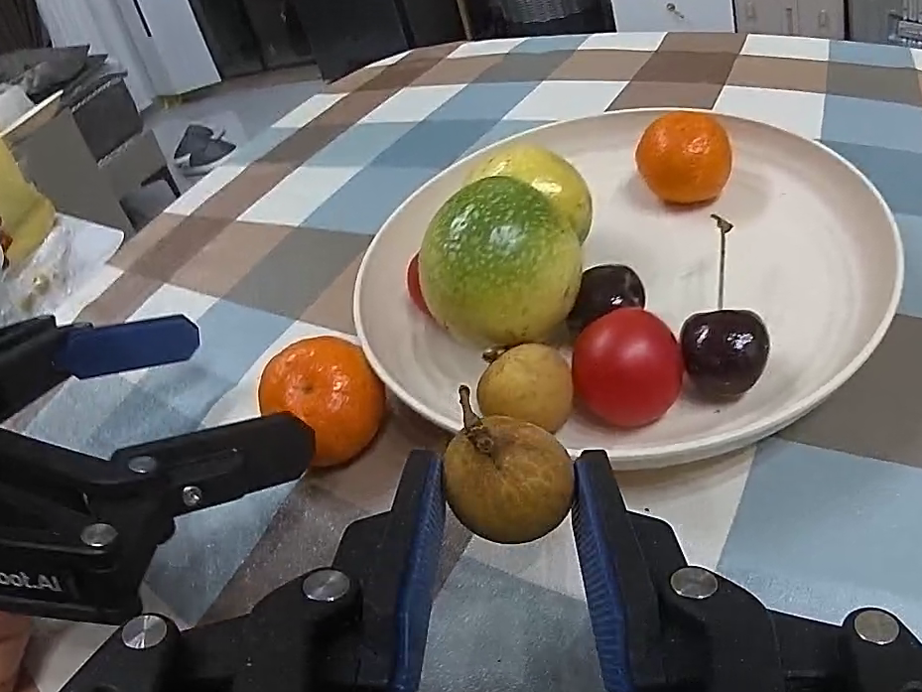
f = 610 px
If the ratio of the length of the small brown pear-like fruit at (506, 470) to the length of the speckled green fruit at (501, 259) were reported as greater than 1, would that be an error?

yes

Which fits the blank to make this false, closer to or farther from: 'the orange at (325, 380) is ___ the camera than the small brown pear-like fruit at (506, 470)'?

closer to

If every pixel's x is replaced by image width minus x, does the orange at (325, 380) then sit to the right or left of the small brown pear-like fruit at (506, 470)?

right

If the orange at (325, 380) shifted slightly right in the frame, would the horizontal distance between the orange at (325, 380) and the speckled green fruit at (501, 259) shrink?

yes

Would the cherry tomato at (627, 371) have to move rightward in the picture to reach its centre?

no

Suppose the cherry tomato at (627, 371) gets bumped rightward in the photo. Does that move it toward the centre?

no

